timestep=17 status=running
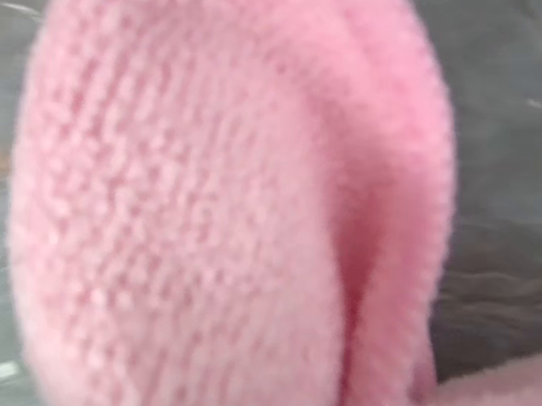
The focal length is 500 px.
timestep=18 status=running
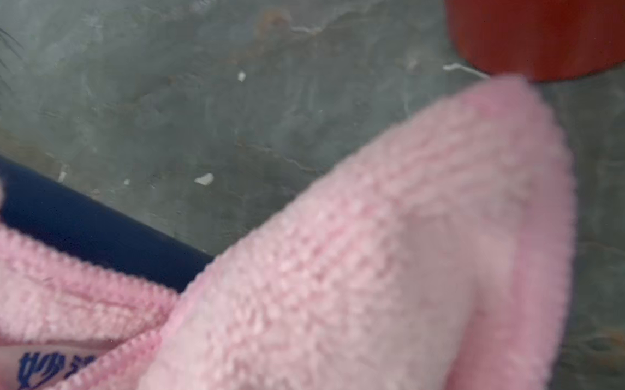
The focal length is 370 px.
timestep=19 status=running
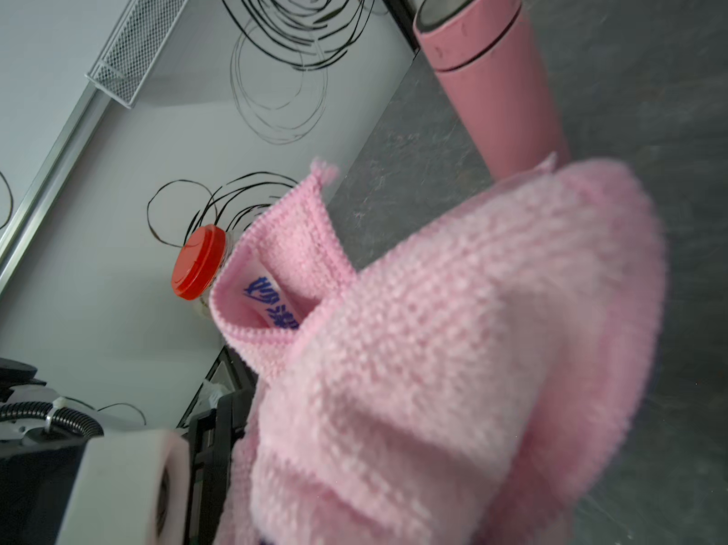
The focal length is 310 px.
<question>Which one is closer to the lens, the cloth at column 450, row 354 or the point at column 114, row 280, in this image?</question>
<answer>The cloth at column 450, row 354</answer>
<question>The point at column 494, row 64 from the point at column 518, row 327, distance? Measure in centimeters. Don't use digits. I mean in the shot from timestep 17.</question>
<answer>Six centimetres</answer>
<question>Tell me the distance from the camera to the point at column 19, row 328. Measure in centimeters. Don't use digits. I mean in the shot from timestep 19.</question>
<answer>Forty-four centimetres</answer>
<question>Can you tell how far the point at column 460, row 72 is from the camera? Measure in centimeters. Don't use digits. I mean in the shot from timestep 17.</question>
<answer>Twelve centimetres</answer>
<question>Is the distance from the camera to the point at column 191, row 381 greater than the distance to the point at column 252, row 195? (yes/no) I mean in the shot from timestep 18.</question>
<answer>No</answer>
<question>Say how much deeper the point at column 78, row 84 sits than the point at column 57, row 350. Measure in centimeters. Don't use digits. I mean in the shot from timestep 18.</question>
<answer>Twenty-two centimetres</answer>
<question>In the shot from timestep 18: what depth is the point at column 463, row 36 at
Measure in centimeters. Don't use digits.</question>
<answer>Fourteen centimetres</answer>
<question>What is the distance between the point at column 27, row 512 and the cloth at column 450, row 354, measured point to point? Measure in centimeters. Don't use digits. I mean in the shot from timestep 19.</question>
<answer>Ten centimetres</answer>
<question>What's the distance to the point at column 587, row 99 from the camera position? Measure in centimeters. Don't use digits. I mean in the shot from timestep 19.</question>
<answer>Thirty-six centimetres</answer>
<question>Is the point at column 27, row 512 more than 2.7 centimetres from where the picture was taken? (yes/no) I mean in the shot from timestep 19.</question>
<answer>Yes</answer>
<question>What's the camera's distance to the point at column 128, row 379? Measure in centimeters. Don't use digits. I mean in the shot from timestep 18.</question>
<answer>Five centimetres</answer>
